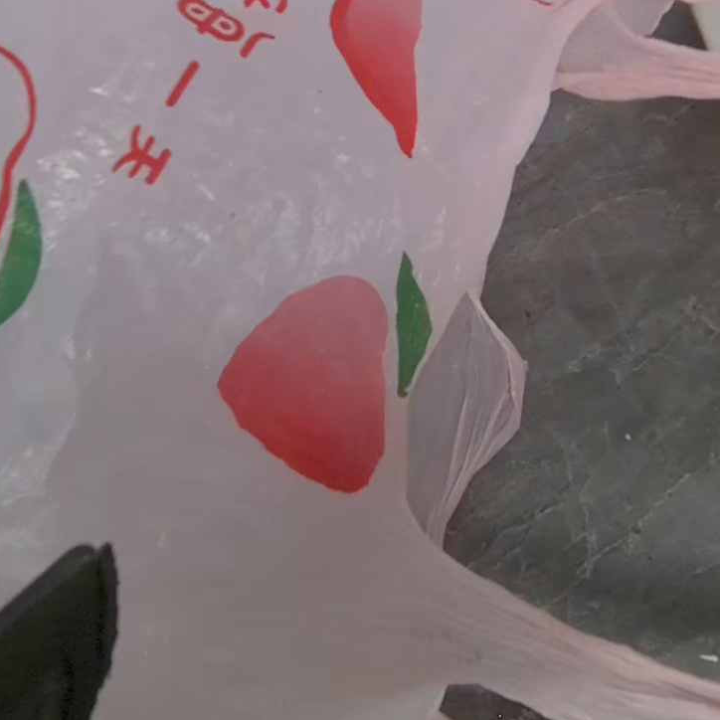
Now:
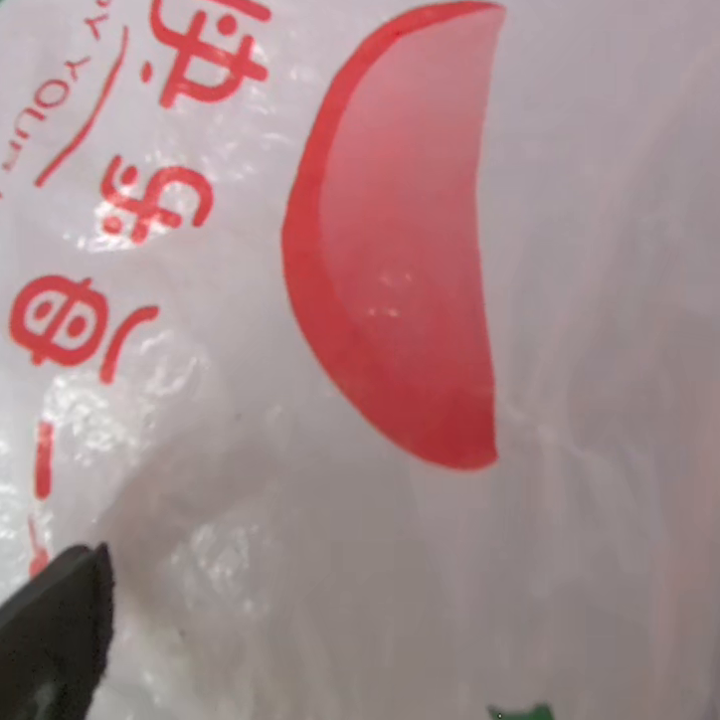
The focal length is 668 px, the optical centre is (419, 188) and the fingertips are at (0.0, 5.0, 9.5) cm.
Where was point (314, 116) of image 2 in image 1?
out of view
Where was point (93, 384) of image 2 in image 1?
[235, 54]
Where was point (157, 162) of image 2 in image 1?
out of view
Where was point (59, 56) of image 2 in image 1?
out of view
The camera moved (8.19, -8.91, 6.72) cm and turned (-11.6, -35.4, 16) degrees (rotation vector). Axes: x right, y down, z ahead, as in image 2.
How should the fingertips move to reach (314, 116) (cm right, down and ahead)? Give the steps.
Match in image 1: out of view, so can't triangulate
Depth by eye ≈ 10.1 cm
Right of the camera = (x - centre x) · depth / focal length = (314 - 419) · 10.1 / 668 = -1.6 cm
Down from the camera = (y - centre y) · depth / focal length = (116 - 188) · 10.1 / 668 = -1.1 cm
From the fingertips = (right, down, depth) - fingertips = (-1.6, -1.1, 10.1) - (0.0, 5.0, 9.5) = (-1.6, -6.1, 0.6) cm
If I closed now, would that point be between the fingertips? no
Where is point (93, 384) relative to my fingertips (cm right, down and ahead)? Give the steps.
Match in image 1: (235, 54)
Lens distortion: small
With the camera's turn undone = (235, 54) rotated by (11.6, 35.4, -16) degrees = (605, -99)
Shift in x = 605 - 93 = 512 px
Pixels from centre = 605 - 419 = 186 px
Depth = (focal length · move right - pixels from centre · move ahead) / shift = (668 · 8.19 - 186 · 6.72) / 512 = (5470.92 - 1249.92) / 512 = 4221 / 512 = 8.2 cm
Right of the camera = (x - centre x) · depth / focal length = (93 - 419) · 8.2 / 668 = -4.0 cm
Down from the camera = (y - centre y) · depth / focal length = (384 - 188) · 8.2 / 668 = 2.4 cm
From the fingertips = (right, down, depth) - fingertips = (-4.0, 2.4, 8.2) - (0.0, 5.0, 9.5) = (-4.0, -2.6, -1.3) cm
If I closed now, would that point be between the fingertips? no
